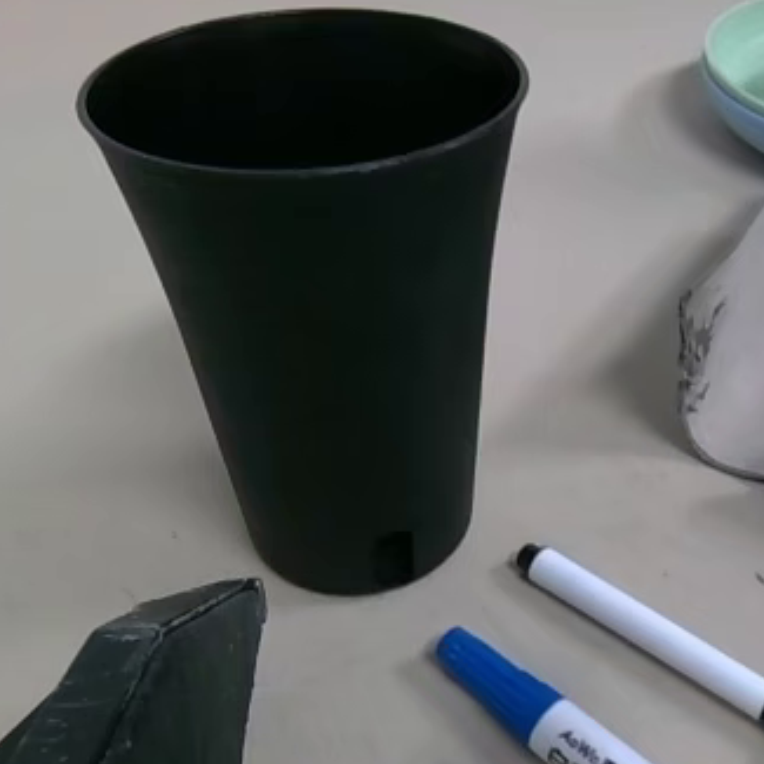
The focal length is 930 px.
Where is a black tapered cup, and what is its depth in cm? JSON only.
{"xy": [309, 280], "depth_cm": 15.4}
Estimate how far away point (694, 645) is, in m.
0.202
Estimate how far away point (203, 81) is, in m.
0.185
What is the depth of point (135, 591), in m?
0.219
